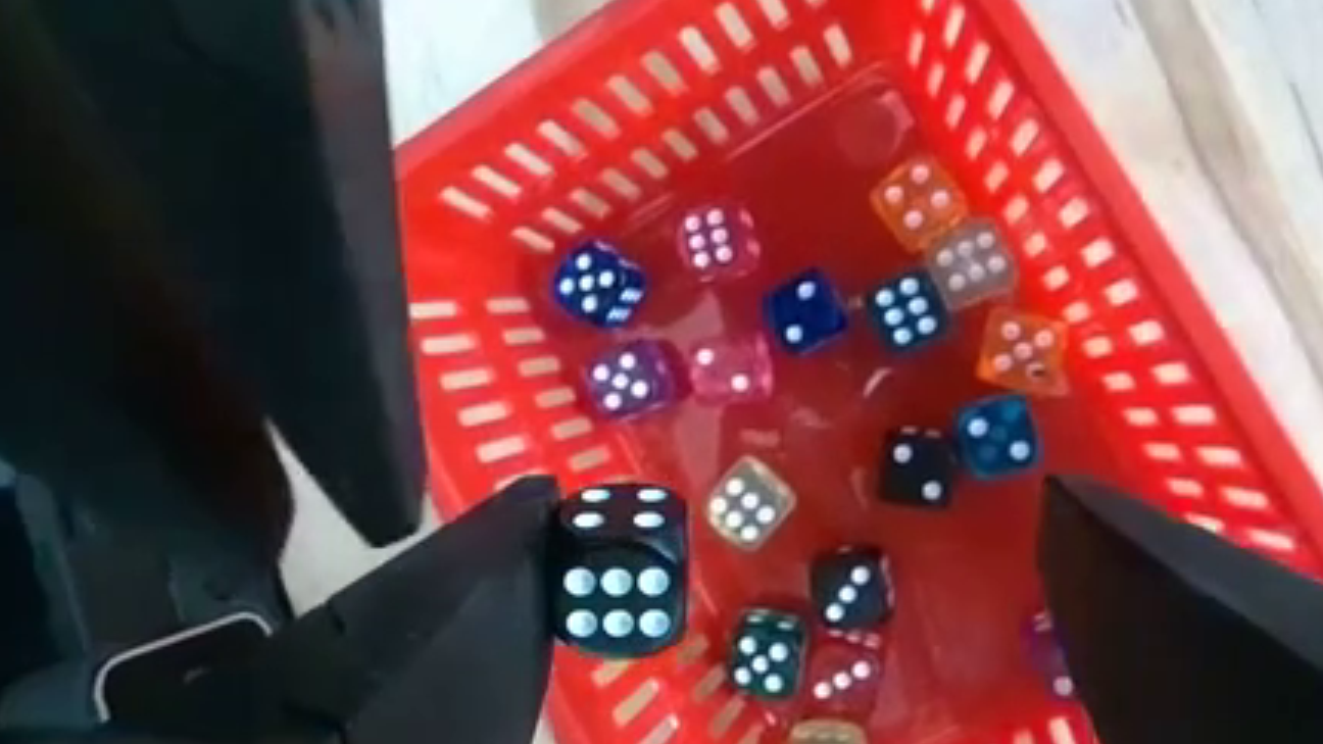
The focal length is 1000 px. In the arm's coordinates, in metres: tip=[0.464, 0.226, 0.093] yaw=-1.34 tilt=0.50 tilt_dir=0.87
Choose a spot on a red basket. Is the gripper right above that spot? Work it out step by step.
Red basket: at (819, 50)
Spot straight below the gripper: (909, 454)
Offset right in the picture ~ -0.016 m
Offset up in the picture ~ 0.075 m
Picture right, in the arm's axes = (cos(yaw), sin(yaw)) = (cos(-1.34), sin(-1.34)) = (0.229, -0.973)
Picture up, in the arm's axes = (-sin(yaw), cos(yaw)) = (0.973, 0.229)
Move = offset right * picture right + offset up * picture up = -0.016 * (0.229, -0.973) + 0.075 * (0.973, 0.229) = (0.069, 0.033) m
Goal = tip + move = (0.464, 0.226) + (0.069, 0.033) = (0.533, 0.259) m
Length of the move = sqrt(0.069**2 + 0.033**2) = 0.076 m
Lined up (within 0.02 m)? 0.076 >= 0.02, so no
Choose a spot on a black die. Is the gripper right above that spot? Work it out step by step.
Black die: at (617, 552)
Spot straight below the gripper: (909, 454)
Offset right in the picture ~ -0.017 m
Offset up in the picture ~ -0.003 m
Picture right, in the arm's axes = (cos(yaw), sin(yaw)) = (cos(-1.34), sin(-1.34)) = (0.229, -0.973)
Picture up, in the arm's axes = (-sin(yaw), cos(yaw)) = (0.973, 0.229)
Move = offset right * picture right + offset up * picture up = -0.017 * (0.229, -0.973) + (-0.003) * (0.973, 0.229) = (-0.007, 0.016) m
Goal = tip + move = (0.464, 0.226) + (-0.007, 0.016) = (0.457, 0.242) m
Length of the move = sqrt((-0.007)**2 + 0.016**2) = 0.017 m
Lined up (within 0.02 m)? 0.017 < 0.02, so yes
